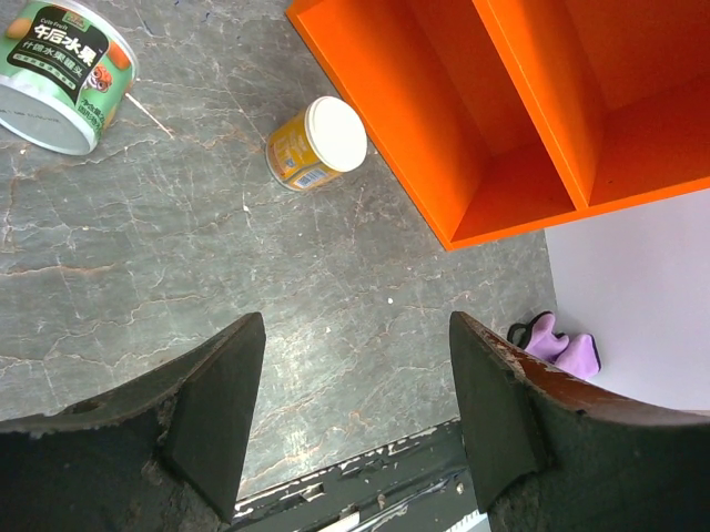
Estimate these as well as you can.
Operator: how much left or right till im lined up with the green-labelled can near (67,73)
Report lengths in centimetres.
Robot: Looks like 16.4 centimetres to the left.
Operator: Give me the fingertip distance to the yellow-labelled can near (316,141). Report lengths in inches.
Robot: About 9.7 inches from the yellow-labelled can near (316,141).
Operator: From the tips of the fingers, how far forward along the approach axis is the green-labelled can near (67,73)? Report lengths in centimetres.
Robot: Approx. 16.1 centimetres.
